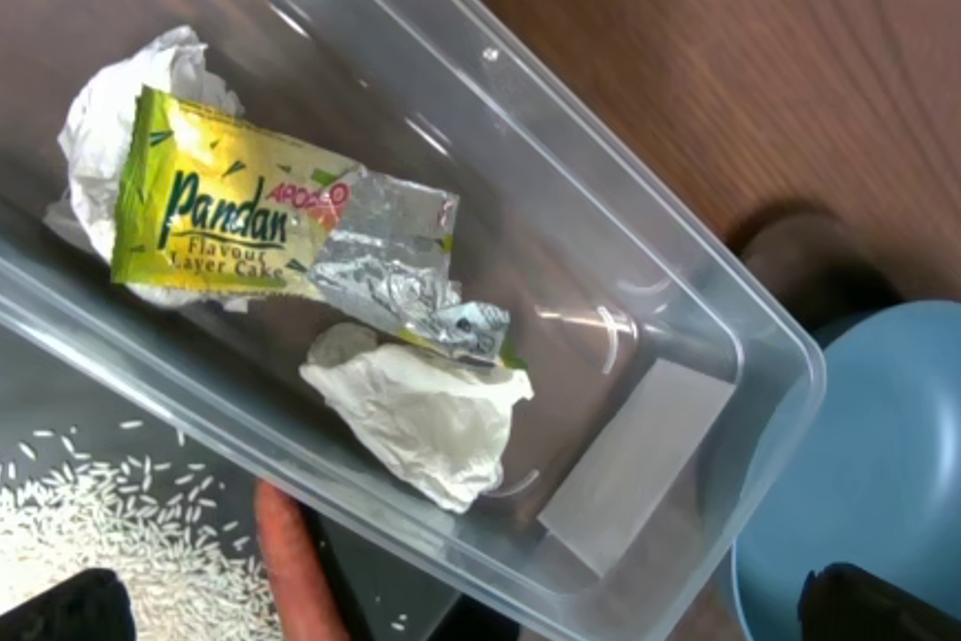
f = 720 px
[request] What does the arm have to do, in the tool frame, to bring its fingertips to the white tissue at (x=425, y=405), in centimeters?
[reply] You'd move 1.3 centimeters left, 6.1 centimeters down and 15.6 centimeters forward.
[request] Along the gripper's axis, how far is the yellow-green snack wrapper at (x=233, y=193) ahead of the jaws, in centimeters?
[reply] 15.1 centimeters in the pointing direction.
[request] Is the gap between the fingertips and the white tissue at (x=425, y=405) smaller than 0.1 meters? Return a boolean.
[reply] false
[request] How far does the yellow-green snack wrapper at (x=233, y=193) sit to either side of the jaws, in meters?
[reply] About 0.071 meters left, I think.
